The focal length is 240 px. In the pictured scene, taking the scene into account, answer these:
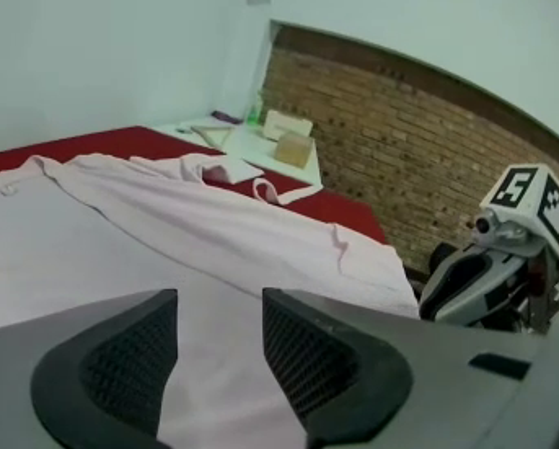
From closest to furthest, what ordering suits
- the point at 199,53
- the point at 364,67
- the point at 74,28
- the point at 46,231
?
1. the point at 46,231
2. the point at 74,28
3. the point at 199,53
4. the point at 364,67

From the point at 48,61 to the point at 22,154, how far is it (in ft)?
0.673

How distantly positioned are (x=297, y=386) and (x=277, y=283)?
22.1 centimetres

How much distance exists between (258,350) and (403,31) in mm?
1621

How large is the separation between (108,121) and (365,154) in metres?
1.473

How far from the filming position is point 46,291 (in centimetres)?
15.6

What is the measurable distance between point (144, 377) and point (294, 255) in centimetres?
30.1

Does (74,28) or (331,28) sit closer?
(74,28)

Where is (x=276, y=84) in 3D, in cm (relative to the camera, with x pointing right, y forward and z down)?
(1.0, 141.8, -88.6)

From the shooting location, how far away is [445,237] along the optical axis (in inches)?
69.34

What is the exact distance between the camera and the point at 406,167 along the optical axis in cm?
157.5

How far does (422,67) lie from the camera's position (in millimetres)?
1280

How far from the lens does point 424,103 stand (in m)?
1.385

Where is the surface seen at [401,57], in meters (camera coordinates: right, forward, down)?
(0.801, 1.269, -0.957)

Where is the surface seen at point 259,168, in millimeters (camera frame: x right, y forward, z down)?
(-52, 677, -154)

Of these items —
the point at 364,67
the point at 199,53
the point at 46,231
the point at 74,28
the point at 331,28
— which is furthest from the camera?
the point at 364,67

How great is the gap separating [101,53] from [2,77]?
26.6cm

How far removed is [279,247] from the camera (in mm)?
371

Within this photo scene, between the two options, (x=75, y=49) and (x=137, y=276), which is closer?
(x=137, y=276)

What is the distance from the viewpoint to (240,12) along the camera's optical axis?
1.018 m

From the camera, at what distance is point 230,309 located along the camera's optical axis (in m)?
0.246

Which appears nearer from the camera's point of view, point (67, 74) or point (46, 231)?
point (46, 231)

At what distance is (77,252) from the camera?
0.206 meters
